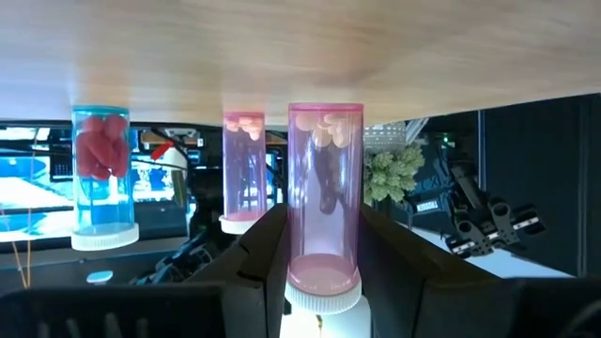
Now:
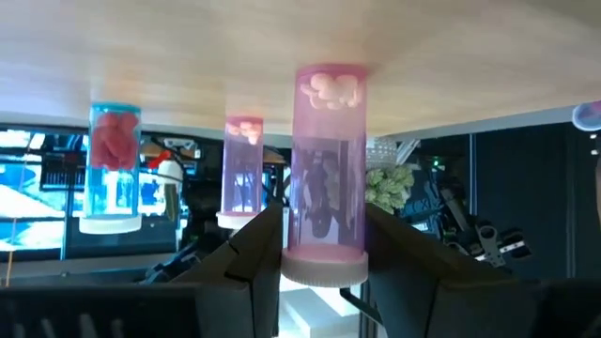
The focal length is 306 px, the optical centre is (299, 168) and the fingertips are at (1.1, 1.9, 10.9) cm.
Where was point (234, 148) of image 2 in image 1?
[234, 145]
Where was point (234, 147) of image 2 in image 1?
[234, 144]
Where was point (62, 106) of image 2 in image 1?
[45, 109]
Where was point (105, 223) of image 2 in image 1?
[98, 239]
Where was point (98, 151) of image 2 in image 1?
[83, 159]
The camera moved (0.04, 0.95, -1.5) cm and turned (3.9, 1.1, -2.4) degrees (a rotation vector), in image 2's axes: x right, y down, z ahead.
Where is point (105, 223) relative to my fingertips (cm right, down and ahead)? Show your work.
In image 1: (98, 239)
Lens distortion: small
Without the rotation = (98, 239) rotated by (-3.9, -1.1, 2.4) degrees = (82, 253)
Shift in y = 253 − 223 = 30 px
Pixels from centre = 253 − 168 = 85 px
Depth = (focal length × move down − pixels from centre × move ahead) / shift = (306 × 0.95 − 85 × (-1.5)) / 30 = (290.7 − (-127.5)) / 30 = 418.2 / 30 = 13.9 cm
Right of the camera = (x − centre x) × depth / focal length = (105 − 299) × 13.9 / 306 = -8.8 cm
Down from the camera = (y − centre y) × depth / focal length = (223 − 168) × 13.9 / 306 = 2.5 cm
From the fingertips = (right, down, depth) − fingertips = (-8.8, 2.5, 13.9) − (1.1, 1.9, 10.9) = (-9.9, 0.6, 3.0) cm
Between the fingers? no
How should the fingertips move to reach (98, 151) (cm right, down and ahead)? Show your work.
In image 1: (83, 159)
Lens distortion: small
Without the rotation = (83, 159) rotated by (-3.9, -1.1, 2.4) degrees = (74, 171)
Shift in x = 74 − 98 = -24 px
Pixels from centre = 74 − 299 = -225 px
Depth = (focal length × move right − pixels from centre × move ahead) / shift = (306 × 0.04 − (-225) × (-1.5)) / (-24) = (12.24 − 337.5) / (-24) = -325.26 / (-24) = 13.6 cm
Right of the camera = (x − centre x) × depth / focal length = (98 − 299) × 13.6 / 306 = -8.9 cm
Down from the camera = (y − centre y) × depth / focal length = (151 − 168) × 13.6 / 306 = -0.8 cm
From the fingertips = (right, down, depth) − fingertips = (-8.9, -0.8, 13.6) − (1.1, 1.9, 10.9) = (-10.0, -2.7, 2.7) cm
Between the fingers? no
